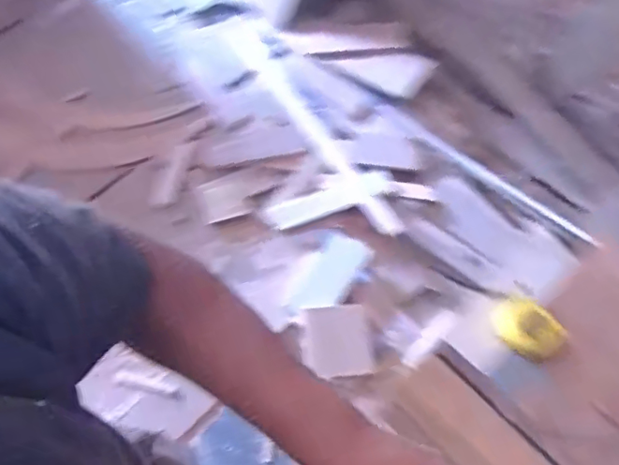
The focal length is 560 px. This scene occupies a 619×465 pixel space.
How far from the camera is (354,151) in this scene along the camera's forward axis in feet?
5.47

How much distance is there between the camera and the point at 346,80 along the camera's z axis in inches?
67.19

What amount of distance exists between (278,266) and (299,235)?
10.1 centimetres

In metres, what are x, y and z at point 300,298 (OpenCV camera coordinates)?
(-0.025, 0.170, 1.445)

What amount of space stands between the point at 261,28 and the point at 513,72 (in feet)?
2.48

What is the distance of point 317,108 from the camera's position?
170.5 centimetres

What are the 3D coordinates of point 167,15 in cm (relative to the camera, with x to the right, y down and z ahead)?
(-44.5, -67.8, 172.7)

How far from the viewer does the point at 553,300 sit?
2.890 ft

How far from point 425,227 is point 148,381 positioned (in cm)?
81.3

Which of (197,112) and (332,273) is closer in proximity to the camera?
(332,273)

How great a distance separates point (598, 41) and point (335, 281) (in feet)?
3.03

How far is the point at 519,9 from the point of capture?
155.0cm

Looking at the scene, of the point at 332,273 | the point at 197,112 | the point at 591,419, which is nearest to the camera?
the point at 591,419

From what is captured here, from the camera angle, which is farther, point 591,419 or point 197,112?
point 197,112

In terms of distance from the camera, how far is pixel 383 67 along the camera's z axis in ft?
5.55

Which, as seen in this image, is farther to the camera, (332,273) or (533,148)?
(533,148)

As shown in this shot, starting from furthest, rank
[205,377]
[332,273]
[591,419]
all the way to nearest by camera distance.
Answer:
[332,273], [591,419], [205,377]

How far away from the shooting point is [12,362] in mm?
302

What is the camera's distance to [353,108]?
1690mm

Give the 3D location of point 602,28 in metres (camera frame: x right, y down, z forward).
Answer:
(0.750, -0.522, 1.483)

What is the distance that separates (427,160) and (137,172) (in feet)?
2.72

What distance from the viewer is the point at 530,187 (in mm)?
1656

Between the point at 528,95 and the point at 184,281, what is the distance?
1.49 m
